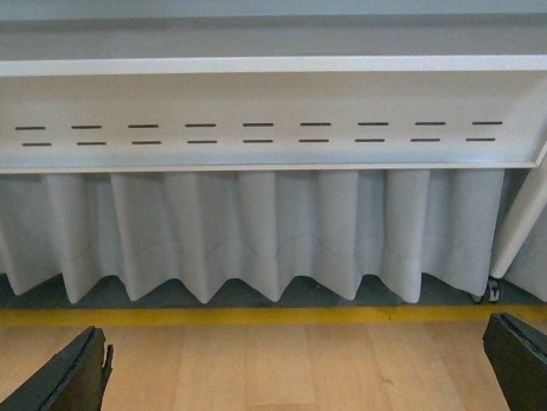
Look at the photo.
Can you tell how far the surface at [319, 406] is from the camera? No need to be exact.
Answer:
0.75 meters
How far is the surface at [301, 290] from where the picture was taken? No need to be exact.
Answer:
0.97 meters
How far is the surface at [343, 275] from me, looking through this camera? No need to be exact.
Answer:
0.91 meters
